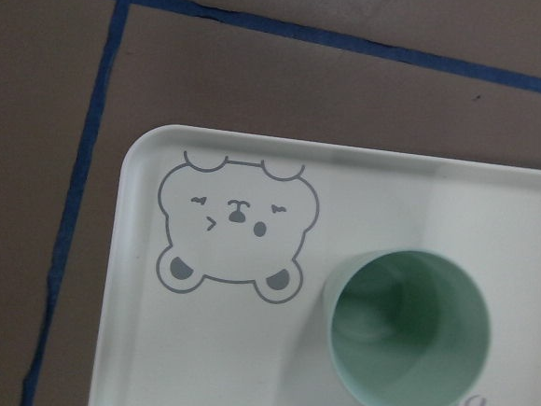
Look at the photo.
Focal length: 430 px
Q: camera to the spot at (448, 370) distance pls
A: 21.6 cm
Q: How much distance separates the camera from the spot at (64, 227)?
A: 27.5 cm
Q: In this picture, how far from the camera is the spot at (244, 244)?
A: 27.7 cm
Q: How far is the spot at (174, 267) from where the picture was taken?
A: 27.5 cm
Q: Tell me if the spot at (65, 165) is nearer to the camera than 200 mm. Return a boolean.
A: false
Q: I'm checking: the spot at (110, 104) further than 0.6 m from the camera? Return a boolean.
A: false
